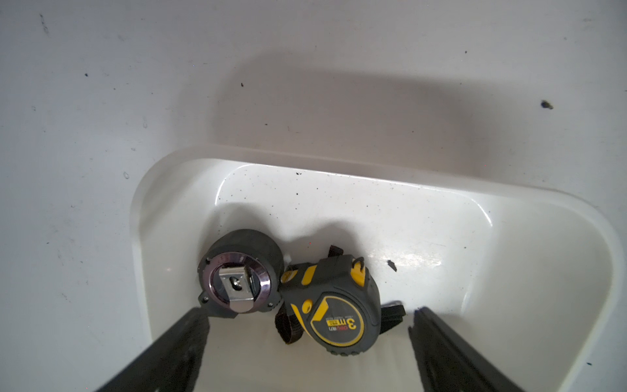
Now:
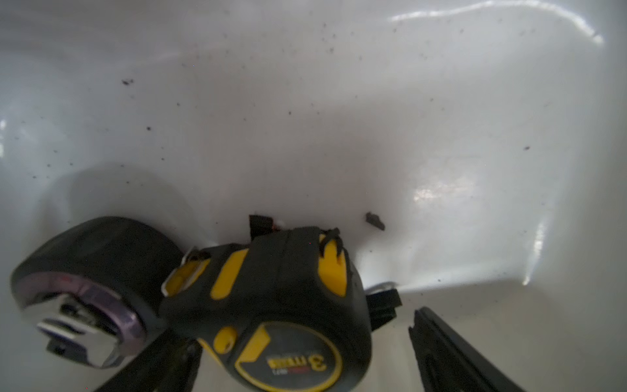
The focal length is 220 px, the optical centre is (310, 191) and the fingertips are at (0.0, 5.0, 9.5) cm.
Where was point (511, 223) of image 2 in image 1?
[456, 282]
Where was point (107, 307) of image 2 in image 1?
[259, 274]
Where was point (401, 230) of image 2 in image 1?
[404, 274]
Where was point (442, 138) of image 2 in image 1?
[430, 234]
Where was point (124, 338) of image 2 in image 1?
[256, 297]
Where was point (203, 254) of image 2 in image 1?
[294, 267]
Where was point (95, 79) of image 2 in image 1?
[283, 168]
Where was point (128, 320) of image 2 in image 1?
[264, 286]
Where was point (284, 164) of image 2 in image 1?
[356, 226]
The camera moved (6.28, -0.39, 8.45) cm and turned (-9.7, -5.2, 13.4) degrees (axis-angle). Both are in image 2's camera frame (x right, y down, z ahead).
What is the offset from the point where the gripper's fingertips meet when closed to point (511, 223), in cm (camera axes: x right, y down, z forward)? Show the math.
In image 1: (456, 282)
Lens distortion: small
Without the rotation = (456, 282) rotated by (9.7, 5.2, -13.4) degrees = (493, 207)
Disparity in x = 493 − 511 = -18 px
Pixels from centre = 493 − 310 = 183 px
Depth = (focal length × move right − pixels from centre × move ahead) / disparity = (220 × 6.28 − 183 × 8.45) / (-18) = (1381.6 − 1546.35) / (-18) = -164.75 / (-18) = 9.2 cm
Right of the camera = (x − centre x) × depth / focal length = (511 − 310) × 9.2 / 220 = 8.4 cm
Down from the camera = (y − centre y) × depth / focal length = (223 − 191) × 9.2 / 220 = 1.3 cm
From the fingertips = (right, down, depth) − fingertips = (8.4, 1.3, 9.2) − (0.0, 5.0, 9.5) = (8.4, -3.7, -0.3) cm
Would the fingertips close on that exact spot? no
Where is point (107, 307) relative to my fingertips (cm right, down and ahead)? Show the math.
In image 1: (259, 274)
Lens distortion: small
Without the rotation = (259, 274) rotated by (9.7, 5.2, -13.4) degrees = (297, 240)
Disparity in x = 297 − 107 = 190 px
Pixels from centre = 297 − 310 = -13 px
Depth = (focal length × move right − pixels from centre × move ahead) / disparity = (220 × 6.28 − (-13) × 8.45) / 190 = (1381.6 − (-109.85)) / 190 = 1491.45 / 190 = 7.8 cm
Right of the camera ≈ -7.2 cm
Down from the camera ≈ 3.9 cm
From the fingertips = (right, down, depth) − fingertips = (-7.2, 3.9, 7.8) − (0.0, 5.0, 9.5) = (-7.2, -1.1, -1.7) cm
Would the fingertips close on that exact spot? no
